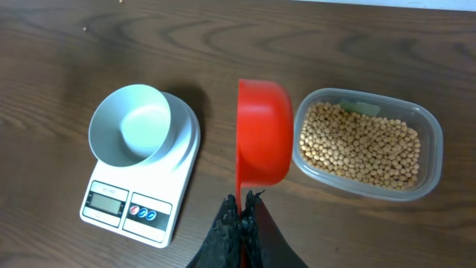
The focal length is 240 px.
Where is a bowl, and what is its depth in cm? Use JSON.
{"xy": [387, 107], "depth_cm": 29.2}
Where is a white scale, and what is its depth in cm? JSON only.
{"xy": [134, 193], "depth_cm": 35.4}
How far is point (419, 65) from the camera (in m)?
0.37
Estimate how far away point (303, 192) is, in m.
0.34
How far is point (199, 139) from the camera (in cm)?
37.5
